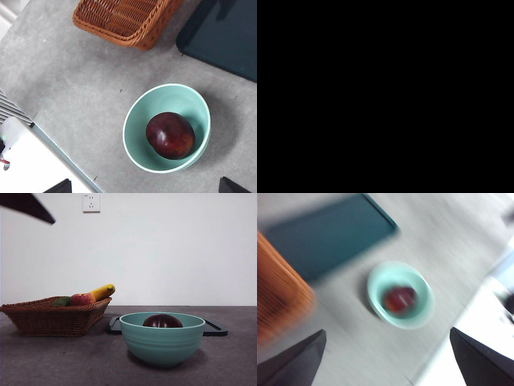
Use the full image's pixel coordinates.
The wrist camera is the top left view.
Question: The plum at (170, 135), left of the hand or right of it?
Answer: right

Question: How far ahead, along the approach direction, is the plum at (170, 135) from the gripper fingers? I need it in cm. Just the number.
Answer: 17.2

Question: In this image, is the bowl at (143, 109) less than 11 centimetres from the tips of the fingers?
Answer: No

